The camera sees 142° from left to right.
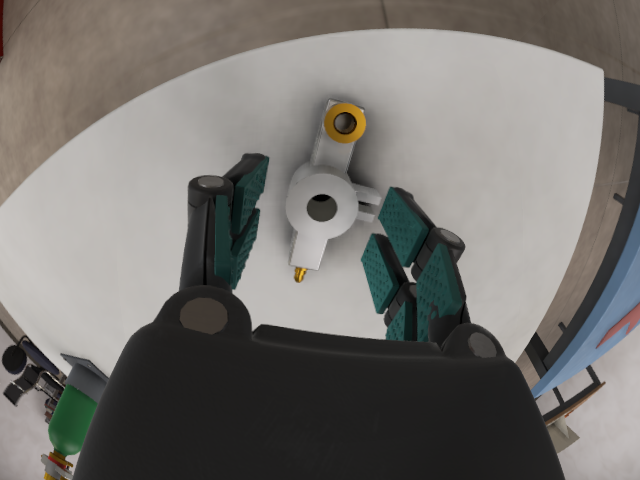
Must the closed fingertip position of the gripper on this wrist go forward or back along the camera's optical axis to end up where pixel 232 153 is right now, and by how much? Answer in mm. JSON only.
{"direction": "forward", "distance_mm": 22}

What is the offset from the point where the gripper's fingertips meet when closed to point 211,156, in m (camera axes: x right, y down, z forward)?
(-0.070, -0.047, 0.022)

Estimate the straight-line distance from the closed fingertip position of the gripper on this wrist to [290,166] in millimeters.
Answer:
52

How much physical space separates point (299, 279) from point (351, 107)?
122 mm

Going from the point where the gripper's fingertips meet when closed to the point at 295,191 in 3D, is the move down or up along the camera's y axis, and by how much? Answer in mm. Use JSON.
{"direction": "up", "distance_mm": 19}

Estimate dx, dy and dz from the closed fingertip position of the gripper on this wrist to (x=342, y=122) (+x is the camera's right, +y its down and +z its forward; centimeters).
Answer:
(1.2, -5.7, 0.3)

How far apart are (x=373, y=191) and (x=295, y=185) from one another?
0.06m

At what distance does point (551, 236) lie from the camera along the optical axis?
191mm

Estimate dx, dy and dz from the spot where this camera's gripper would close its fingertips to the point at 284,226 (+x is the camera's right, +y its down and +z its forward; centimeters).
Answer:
(-2.5, -0.2, 5.1)

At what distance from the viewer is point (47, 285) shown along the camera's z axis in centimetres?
21.6

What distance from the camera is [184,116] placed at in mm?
136

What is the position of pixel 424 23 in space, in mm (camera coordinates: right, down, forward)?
(355, -735, 610)

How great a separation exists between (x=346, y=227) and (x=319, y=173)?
1.40 inches

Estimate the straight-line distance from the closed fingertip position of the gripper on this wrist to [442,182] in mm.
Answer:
98

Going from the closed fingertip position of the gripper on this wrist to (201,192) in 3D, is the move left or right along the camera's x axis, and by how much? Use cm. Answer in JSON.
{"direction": "left", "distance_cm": 3.7}

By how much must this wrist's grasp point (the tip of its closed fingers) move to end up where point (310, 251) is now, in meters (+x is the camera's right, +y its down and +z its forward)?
(-0.006, 0.014, 0.036)

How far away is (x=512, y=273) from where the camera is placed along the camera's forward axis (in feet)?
0.70

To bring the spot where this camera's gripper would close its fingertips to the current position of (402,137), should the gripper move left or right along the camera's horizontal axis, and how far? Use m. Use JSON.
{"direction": "right", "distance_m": 0.052}

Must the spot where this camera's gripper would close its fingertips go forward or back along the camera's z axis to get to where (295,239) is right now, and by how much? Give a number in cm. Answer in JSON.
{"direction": "forward", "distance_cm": 3.1}

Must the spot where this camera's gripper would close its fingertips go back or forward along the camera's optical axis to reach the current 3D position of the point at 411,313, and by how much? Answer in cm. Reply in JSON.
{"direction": "back", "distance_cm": 3.2}
